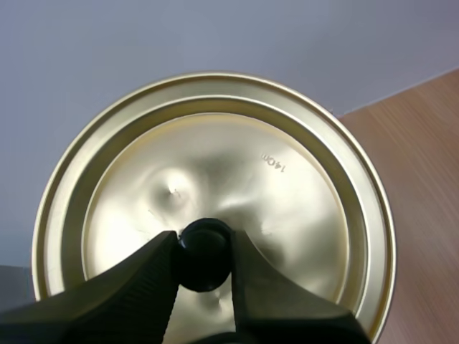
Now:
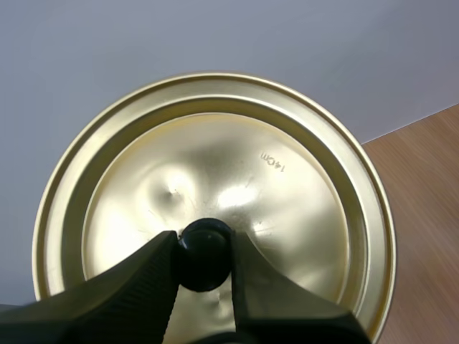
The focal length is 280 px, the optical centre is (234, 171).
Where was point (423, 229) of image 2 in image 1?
[439, 195]
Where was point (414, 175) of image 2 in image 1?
[432, 137]
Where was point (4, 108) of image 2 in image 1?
out of view
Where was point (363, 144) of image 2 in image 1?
[378, 103]
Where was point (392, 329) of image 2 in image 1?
[400, 296]
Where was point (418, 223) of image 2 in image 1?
[434, 188]
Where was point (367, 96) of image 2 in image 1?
[389, 44]
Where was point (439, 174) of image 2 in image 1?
out of view
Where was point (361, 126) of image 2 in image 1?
[377, 82]
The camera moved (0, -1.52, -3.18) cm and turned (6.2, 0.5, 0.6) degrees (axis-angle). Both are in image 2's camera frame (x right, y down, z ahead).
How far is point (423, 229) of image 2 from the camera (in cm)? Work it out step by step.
Same point in image 1: (439, 195)
Lens distortion: small
Corrected for the turn = (439, 195) rotated by (-6.2, -0.5, -0.6) degrees = (439, 224)
Parallax in x = 439 − 423 = 16 px
Pixels from centre = 439 − 234 = 205 px
Depth = (focal length × move right − pixels from centre × move ahead) ÷ parallax = (280 × 0 − 205 × (-3.18)) ÷ 16 = (0 − (-651.9)) ÷ 16 = 651.9 ÷ 16 = 40.7 cm
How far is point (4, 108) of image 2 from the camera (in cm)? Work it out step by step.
Same point in image 1: out of view, so can't triangulate
Depth ≈ 26.3 cm
